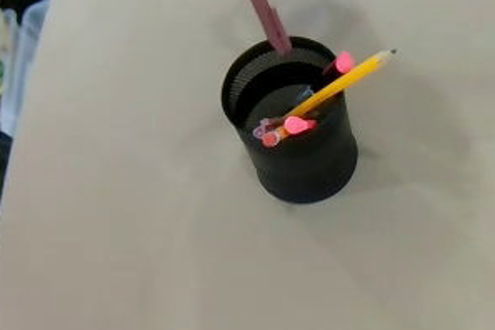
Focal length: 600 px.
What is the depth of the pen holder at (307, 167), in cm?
44.5
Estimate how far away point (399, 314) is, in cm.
42.2
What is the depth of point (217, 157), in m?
0.490
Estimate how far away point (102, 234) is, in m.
0.479
